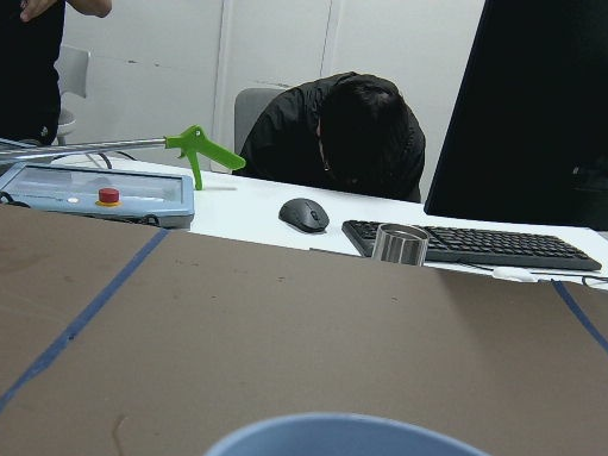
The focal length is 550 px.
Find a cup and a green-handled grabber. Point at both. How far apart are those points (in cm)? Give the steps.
Cup: pixel (400, 243), depth ~ 59.0 cm
Green-handled grabber: pixel (193, 142), depth ~ 103.2 cm
Gap across the image ~ 39.0 cm
Depth gap = 103.2 - 59.0 = 44.2 cm
Total distance = sqrt(gap across the image**2 + depth gap**2) = sqrt(39.0**2 + 44.2**2) = 58.9 cm
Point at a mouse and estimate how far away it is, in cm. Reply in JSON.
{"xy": [305, 214], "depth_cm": 95.0}
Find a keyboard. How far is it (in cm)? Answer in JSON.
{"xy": [474, 247], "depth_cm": 93.4}
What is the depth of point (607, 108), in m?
0.62
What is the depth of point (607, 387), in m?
0.40
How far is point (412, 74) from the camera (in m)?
2.29
